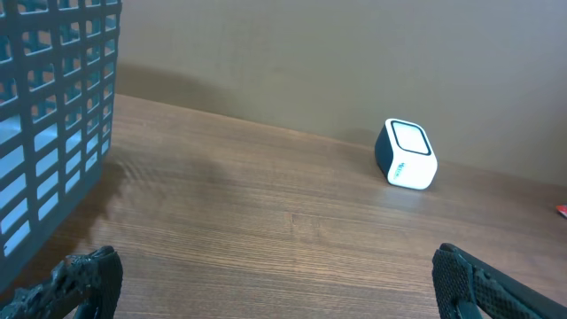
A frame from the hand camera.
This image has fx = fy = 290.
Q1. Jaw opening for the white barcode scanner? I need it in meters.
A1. 0.119

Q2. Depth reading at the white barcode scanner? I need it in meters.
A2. 0.507

